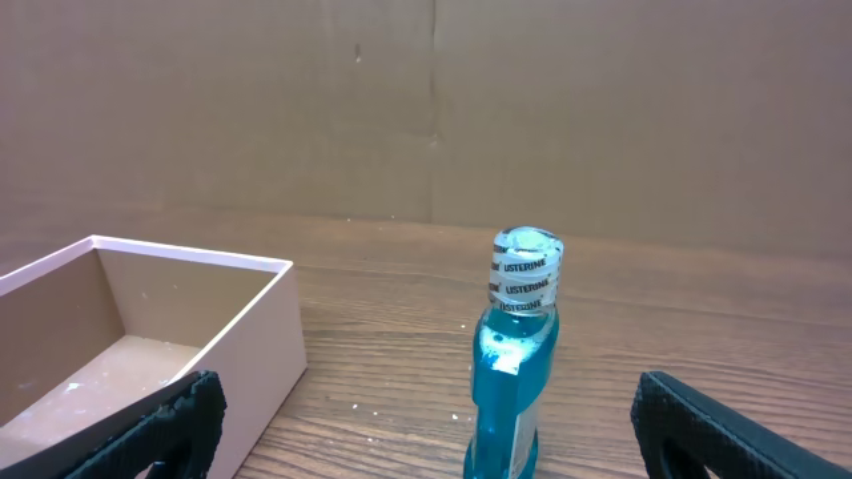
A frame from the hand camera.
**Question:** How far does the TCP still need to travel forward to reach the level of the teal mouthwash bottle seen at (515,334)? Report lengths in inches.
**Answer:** Something like 3.4 inches.

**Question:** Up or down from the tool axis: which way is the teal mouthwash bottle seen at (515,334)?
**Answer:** Shift down.

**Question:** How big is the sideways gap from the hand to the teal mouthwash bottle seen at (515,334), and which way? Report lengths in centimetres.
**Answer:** 4.1 centimetres right.

